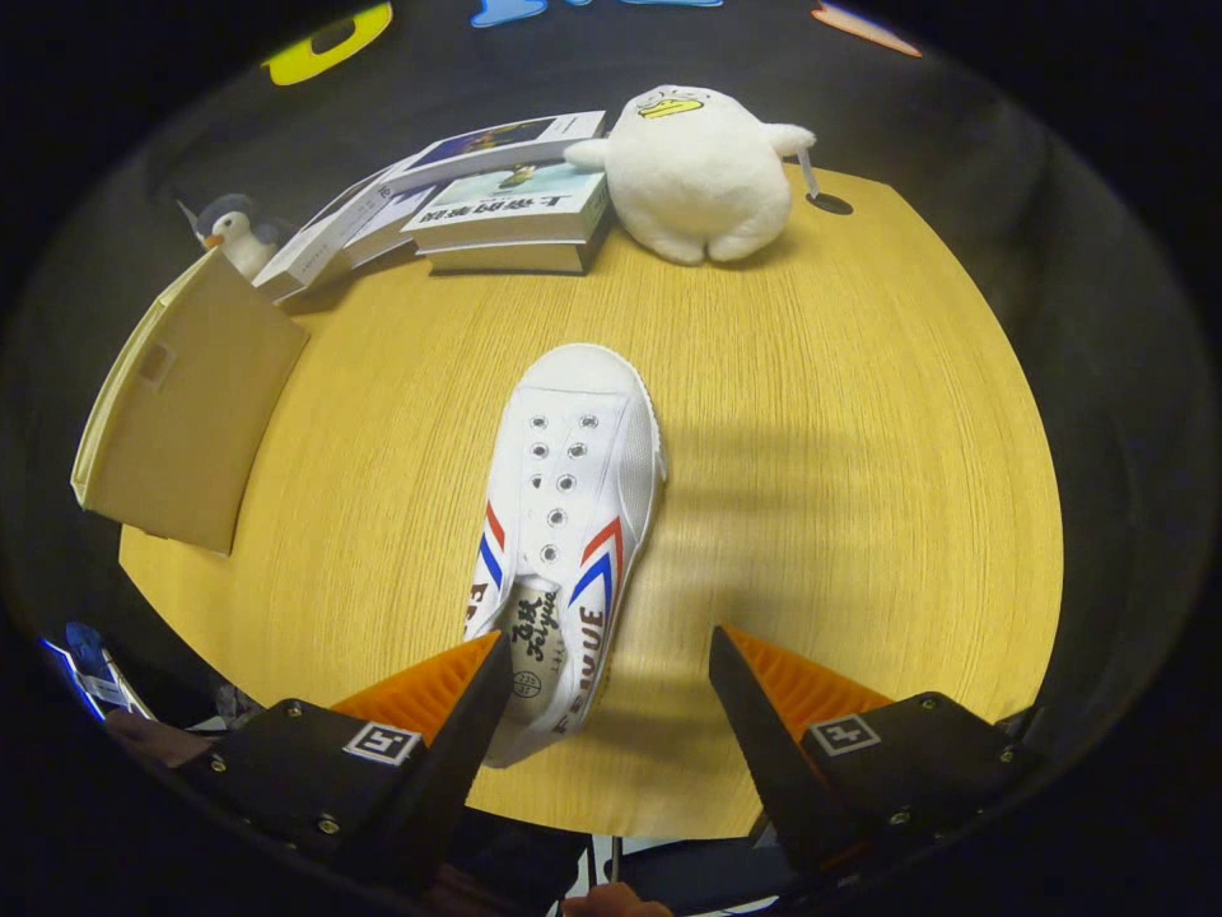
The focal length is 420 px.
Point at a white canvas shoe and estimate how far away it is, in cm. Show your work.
Position in the image: (575, 475)
Opposite edges: (481, 540), (628, 576)
Size in the image = √((628 − 481)² + (576 − 540)²) = 151 px
Physical size ≈ 6.7 cm
Distance = focal length × physical size ÷ size in the image = 420 × 6.7 ÷ 151 = 18.6 cm
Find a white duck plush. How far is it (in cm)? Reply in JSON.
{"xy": [712, 208], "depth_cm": 23.1}
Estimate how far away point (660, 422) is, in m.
0.248
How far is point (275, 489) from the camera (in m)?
0.286
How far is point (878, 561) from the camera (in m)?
0.198
